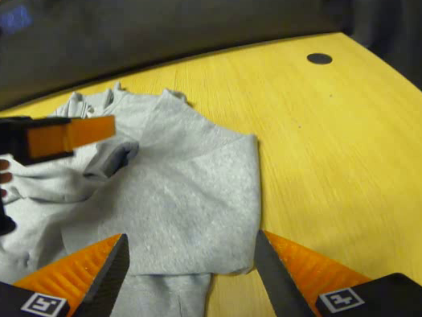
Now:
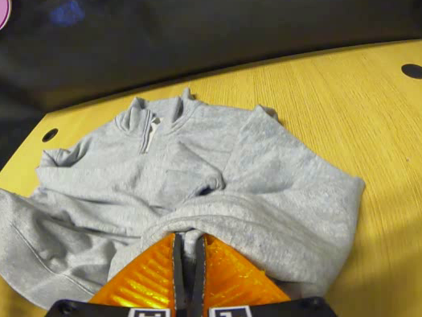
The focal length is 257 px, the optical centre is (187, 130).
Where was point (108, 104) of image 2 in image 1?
[52, 100]
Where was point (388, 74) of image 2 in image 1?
[293, 62]
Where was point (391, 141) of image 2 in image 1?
[288, 113]
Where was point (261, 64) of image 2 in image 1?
[183, 60]
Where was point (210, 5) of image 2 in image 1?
[137, 10]
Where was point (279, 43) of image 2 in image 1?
[198, 41]
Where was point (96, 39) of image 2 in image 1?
[41, 41]
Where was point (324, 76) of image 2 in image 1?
[235, 66]
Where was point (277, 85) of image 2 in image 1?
[194, 76]
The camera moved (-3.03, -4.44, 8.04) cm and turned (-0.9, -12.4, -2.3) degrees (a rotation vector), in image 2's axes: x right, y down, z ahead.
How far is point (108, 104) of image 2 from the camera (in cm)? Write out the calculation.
In image 1: (52, 100)
Lens distortion: too large to triangulate
Estimated depth ≈ 61.8 cm
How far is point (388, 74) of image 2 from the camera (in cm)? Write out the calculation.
In image 1: (293, 62)
Lens distortion: too large to triangulate
Estimated depth ≈ 35.6 cm
